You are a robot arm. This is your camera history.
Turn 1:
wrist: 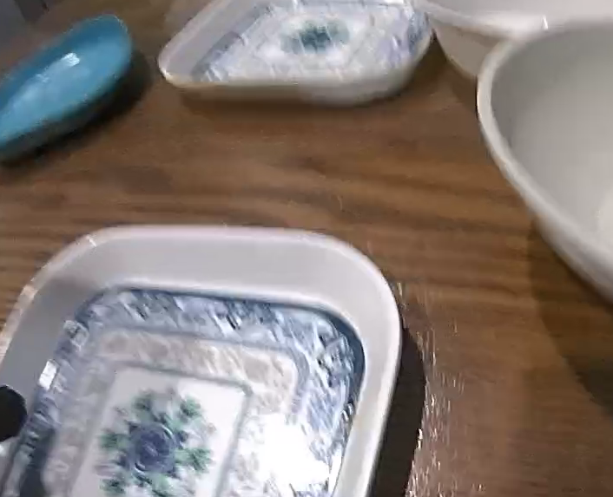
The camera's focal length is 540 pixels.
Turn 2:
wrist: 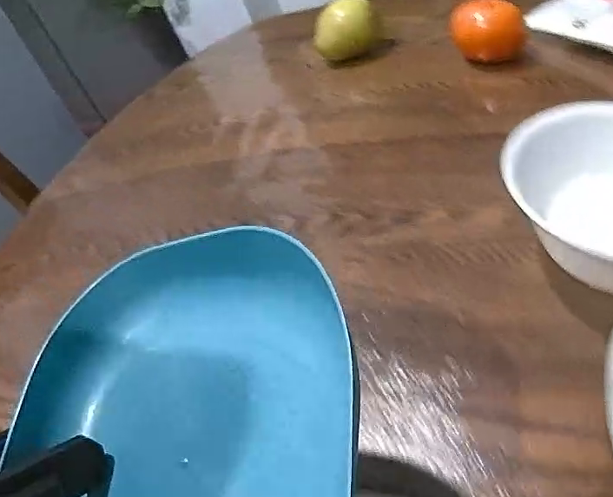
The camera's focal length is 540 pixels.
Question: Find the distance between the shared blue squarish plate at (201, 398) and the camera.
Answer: 159 millimeters

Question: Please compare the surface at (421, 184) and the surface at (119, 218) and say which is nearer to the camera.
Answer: the surface at (421, 184)

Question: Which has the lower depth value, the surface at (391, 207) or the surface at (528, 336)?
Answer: the surface at (528, 336)

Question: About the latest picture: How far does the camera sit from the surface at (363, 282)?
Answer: 277 millimeters

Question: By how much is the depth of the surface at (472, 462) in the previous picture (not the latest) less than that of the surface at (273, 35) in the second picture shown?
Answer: 466 millimeters

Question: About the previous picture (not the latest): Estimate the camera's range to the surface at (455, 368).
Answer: 156 millimeters

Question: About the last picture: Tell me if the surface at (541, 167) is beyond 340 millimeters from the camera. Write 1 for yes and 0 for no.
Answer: 0

